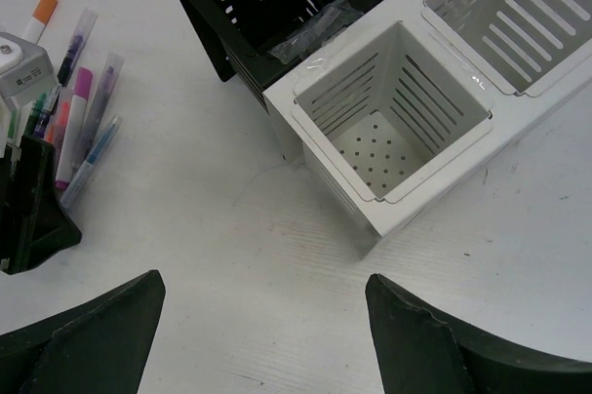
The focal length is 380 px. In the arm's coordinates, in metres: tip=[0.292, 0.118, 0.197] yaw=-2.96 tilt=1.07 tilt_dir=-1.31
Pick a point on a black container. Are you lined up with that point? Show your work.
Black container: at (237, 31)
Spot straight below the gripper: (302, 297)
Gap right in the picture ≈ -0.027 m
Gap up in the picture ≈ 0.148 m
Picture right, in the arm's axes = (cos(yaw), sin(yaw)) = (cos(-2.96), sin(-2.96)) = (-0.984, -0.181)
Picture up, in the arm's axes = (-sin(yaw), cos(yaw)) = (0.181, -0.984)
Move = gap right × picture right + gap up × picture up = -0.027 × (-0.984, -0.181) + 0.148 × (0.181, -0.984) = (0.053, -0.141) m
Goal = tip + move = (0.292, 0.118) + (0.053, -0.141) = (0.345, -0.023) m
Distance to move = √(0.053² + (-0.141)²) = 0.151 m
Lined up (within 0.02 m)? 0.151 ≥ 0.02, so no
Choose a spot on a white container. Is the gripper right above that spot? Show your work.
White container: at (391, 112)
Spot straight below the gripper: (302, 297)
Gap right in the picture ≈ 0.073 m
Gap up in the picture ≈ 0.140 m
Picture right, in the arm's axes = (cos(yaw), sin(yaw)) = (cos(-2.96), sin(-2.96)) = (-0.984, -0.181)
Picture up, in the arm's axes = (-sin(yaw), cos(yaw)) = (0.181, -0.984)
Move = gap right × picture right + gap up × picture up = 0.073 × (-0.984, -0.181) + 0.140 × (0.181, -0.984) = (-0.046, -0.151) m
Goal = tip + move = (0.292, 0.118) + (-0.046, -0.151) = (0.246, -0.033) m
Distance to move = √((-0.046)² + (-0.151)²) = 0.158 m
Lined up (within 0.02 m)? 0.158 ≥ 0.02, so no
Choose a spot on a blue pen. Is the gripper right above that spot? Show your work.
Blue pen: at (109, 132)
Spot straight below the gripper: (302, 297)
Gap right in the picture ≈ -0.186 m
Gap up in the picture ≈ 0.157 m
Picture right, in the arm's axes = (cos(yaw), sin(yaw)) = (cos(-2.96), sin(-2.96)) = (-0.984, -0.181)
Picture up, in the arm's axes = (-sin(yaw), cos(yaw)) = (0.181, -0.984)
Move = gap right × picture right + gap up × picture up = -0.186 × (-0.984, -0.181) + 0.157 × (0.181, -0.984) = (0.211, -0.121) m
Goal = tip + move = (0.292, 0.118) + (0.211, -0.121) = (0.503, -0.003) m
Distance to move = √(0.211² + (-0.121)²) = 0.243 m
Lined up (within 0.02 m)? 0.243 ≥ 0.02, so no
